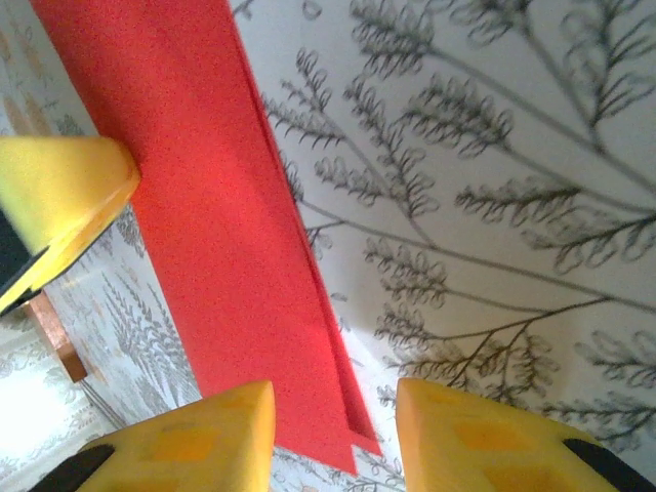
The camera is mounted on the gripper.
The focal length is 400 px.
Is it the case that point (337, 365) lies farther from the camera than point (89, 398)?
(A) Yes (B) No
B
Which object, point (92, 302) or point (441, 443), has more distance to the camera?
(A) point (92, 302) (B) point (441, 443)
A
what depth is point (295, 286) at
(A) 8.2 inches (B) 4.2 inches (C) 2.2 inches (D) 15.7 inches
B
Depth to point (355, 94), please.
(A) 2.8 inches (B) 1.9 inches
A
Give the 3D distance separating point (295, 286) and point (441, 443).
(A) 3.7 inches (B) 2.2 inches (C) 6.1 inches (D) 1.3 inches
B
